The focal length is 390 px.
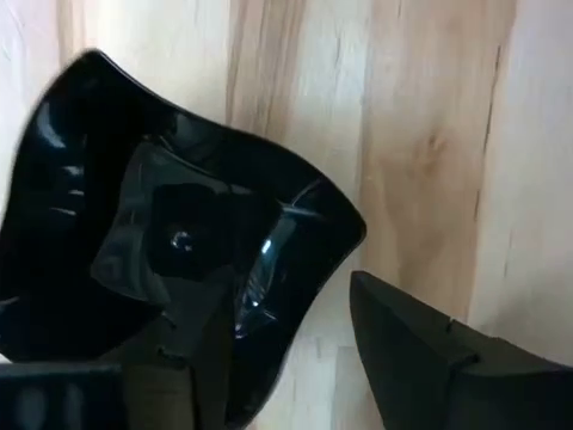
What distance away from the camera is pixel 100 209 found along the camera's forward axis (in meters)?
0.119

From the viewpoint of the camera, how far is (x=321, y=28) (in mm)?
120

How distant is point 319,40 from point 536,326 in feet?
0.391

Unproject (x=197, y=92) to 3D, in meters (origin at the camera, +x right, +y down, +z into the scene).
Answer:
(-0.028, -0.039, 0.121)

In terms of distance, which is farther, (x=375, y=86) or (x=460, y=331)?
(x=375, y=86)

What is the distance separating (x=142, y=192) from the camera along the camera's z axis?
0.120 m

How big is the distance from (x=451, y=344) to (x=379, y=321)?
0.021 meters

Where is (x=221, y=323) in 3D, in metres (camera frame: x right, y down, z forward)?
(-0.014, 0.023, 0.081)

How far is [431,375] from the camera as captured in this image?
0.219ft

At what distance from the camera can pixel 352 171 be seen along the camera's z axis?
0.414ft

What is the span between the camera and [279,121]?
12.4 centimetres

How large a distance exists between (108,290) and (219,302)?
6.0 centimetres

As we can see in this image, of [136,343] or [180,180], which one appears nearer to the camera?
[136,343]

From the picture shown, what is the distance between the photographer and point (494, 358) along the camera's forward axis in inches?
2.46

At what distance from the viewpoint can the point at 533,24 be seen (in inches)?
4.81
